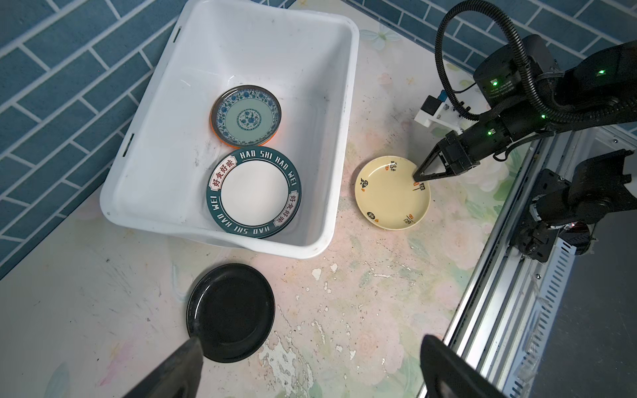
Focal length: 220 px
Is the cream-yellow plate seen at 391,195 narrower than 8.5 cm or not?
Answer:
nope
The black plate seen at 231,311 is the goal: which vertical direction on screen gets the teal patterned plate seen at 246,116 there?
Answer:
down
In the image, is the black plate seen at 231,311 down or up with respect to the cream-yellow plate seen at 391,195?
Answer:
down
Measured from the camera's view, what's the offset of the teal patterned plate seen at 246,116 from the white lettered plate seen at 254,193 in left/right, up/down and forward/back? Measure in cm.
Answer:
2.8 cm left / 15.9 cm up / 4.0 cm forward
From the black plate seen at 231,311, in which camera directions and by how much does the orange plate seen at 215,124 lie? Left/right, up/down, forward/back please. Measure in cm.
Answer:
6.2 cm left / 33.6 cm up / 7.4 cm forward
